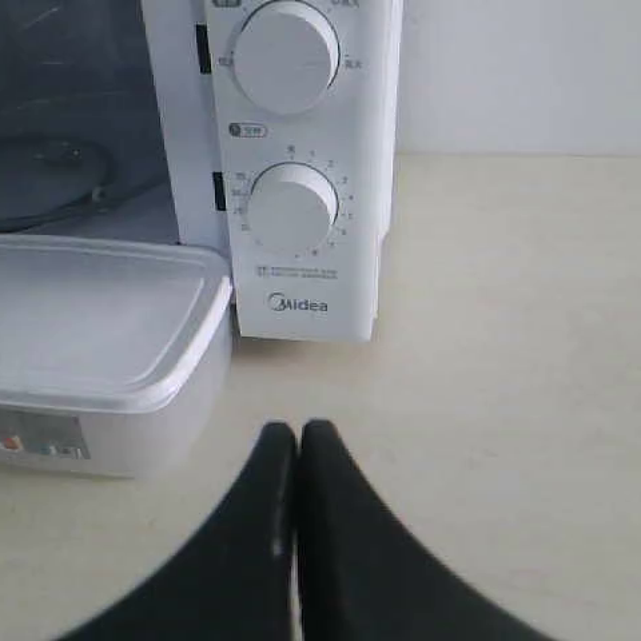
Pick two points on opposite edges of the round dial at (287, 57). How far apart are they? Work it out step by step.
Actual size ≈ 4.3 cm
Edges: (243, 31), (330, 83)
Size in pixels = √((330 − 243)² + (83 − 31)²) = 101 px
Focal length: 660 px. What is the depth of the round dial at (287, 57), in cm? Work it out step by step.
Depth = focal length × actual size ÷ size in pixels = 660 × 4.3 ÷ 101 = 28.1 cm
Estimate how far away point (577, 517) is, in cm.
31.2
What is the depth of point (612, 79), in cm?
60.1
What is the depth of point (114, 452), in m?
0.329
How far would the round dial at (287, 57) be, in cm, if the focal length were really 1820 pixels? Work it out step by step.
Depth = focal length × actual size ÷ size in pixels = 1820 × 4.3 ÷ 101 = 77.5 cm
